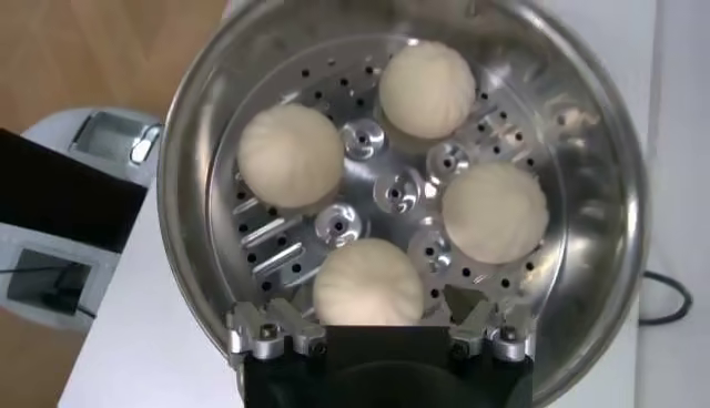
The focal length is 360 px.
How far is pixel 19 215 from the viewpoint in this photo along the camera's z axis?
2.200 ft

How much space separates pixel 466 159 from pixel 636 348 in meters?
0.33

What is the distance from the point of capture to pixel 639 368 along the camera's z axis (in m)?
0.41

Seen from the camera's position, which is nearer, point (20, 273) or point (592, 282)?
point (592, 282)

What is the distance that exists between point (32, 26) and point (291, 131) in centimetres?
157.0

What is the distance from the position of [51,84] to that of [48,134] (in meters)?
0.39

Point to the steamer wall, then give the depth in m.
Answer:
(614, 223), 0.225 m

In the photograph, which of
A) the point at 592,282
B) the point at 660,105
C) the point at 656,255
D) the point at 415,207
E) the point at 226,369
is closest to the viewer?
the point at 592,282

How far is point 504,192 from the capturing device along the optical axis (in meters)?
0.24

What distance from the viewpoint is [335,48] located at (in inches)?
12.15

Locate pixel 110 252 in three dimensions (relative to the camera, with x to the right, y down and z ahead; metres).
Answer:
(-0.590, 0.111, 0.855)

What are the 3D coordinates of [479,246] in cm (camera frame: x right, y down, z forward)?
(8.4, 2.9, 25.2)

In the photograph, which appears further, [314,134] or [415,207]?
[415,207]

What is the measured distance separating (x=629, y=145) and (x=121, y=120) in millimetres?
1131

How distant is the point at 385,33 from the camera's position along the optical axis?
1.017ft

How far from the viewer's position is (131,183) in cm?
90.4

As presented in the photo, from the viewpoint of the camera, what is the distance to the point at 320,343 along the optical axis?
14.6cm

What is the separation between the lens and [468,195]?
0.829ft
